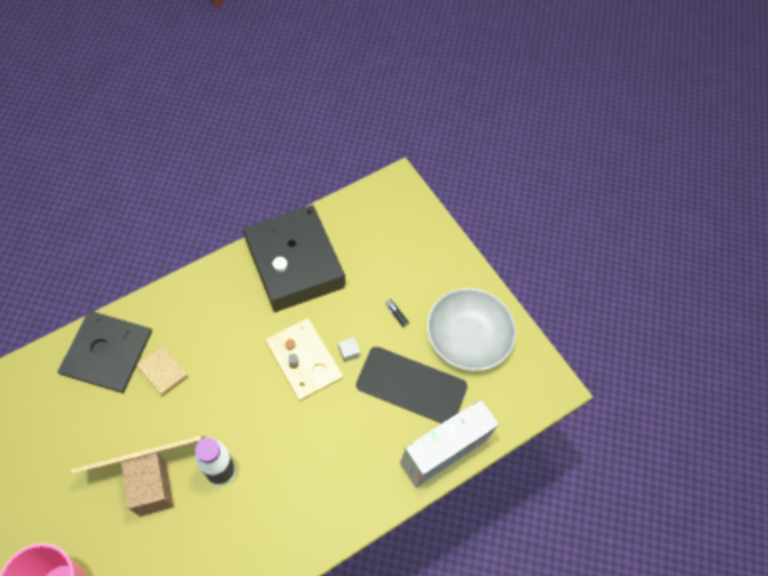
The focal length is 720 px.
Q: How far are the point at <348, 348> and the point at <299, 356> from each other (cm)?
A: About 8 centimetres.
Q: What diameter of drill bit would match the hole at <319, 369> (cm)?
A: About 2 centimetres.
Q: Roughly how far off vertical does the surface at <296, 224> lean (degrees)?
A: About 90 degrees.
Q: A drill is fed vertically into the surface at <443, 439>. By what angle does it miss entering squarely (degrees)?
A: About 0 degrees.
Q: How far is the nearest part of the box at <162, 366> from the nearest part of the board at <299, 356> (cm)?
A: About 13 centimetres.
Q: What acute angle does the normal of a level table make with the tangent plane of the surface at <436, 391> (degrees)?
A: About 90 degrees.
